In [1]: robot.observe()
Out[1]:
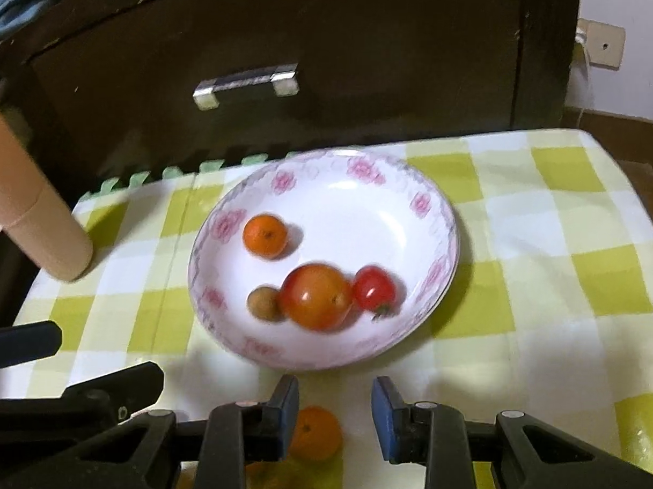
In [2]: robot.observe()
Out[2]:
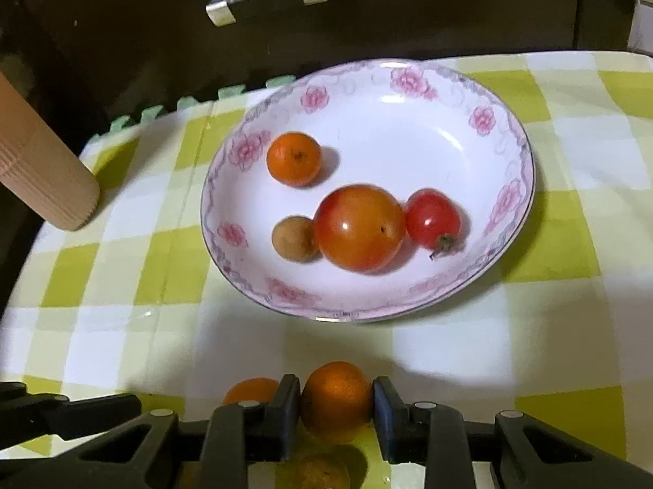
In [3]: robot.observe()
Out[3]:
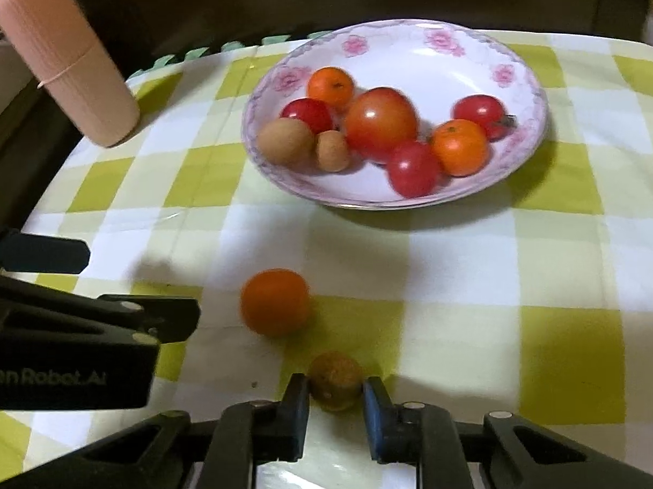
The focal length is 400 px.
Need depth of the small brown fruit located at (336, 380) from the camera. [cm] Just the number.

14.5

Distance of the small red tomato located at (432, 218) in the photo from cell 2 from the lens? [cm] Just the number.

18.1

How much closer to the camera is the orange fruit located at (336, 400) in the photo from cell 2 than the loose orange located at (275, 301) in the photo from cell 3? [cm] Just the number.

5.3

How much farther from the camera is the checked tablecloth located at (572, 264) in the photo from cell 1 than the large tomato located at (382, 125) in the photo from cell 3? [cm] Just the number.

5.9

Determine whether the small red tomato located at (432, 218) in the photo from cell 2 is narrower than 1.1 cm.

No

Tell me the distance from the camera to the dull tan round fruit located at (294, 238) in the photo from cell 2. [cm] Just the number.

20.0

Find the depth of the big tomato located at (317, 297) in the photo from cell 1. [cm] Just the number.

23.3

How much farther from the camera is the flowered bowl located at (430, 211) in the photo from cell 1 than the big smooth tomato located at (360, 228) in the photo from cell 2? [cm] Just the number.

9.5

